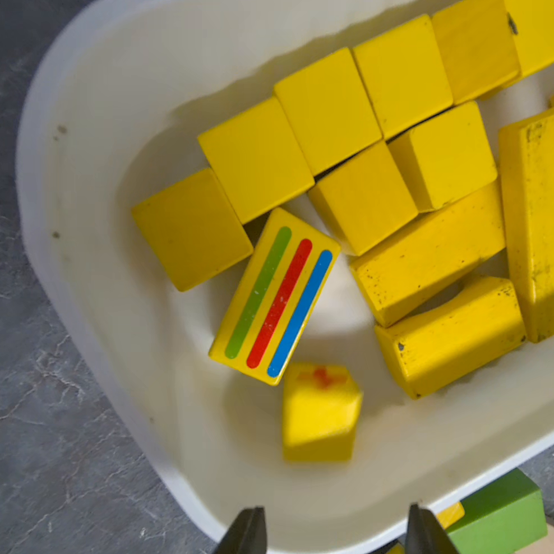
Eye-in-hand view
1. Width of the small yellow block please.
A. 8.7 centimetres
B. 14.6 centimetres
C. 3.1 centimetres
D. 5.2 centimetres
C
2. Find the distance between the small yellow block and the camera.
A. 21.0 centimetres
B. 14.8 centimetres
B
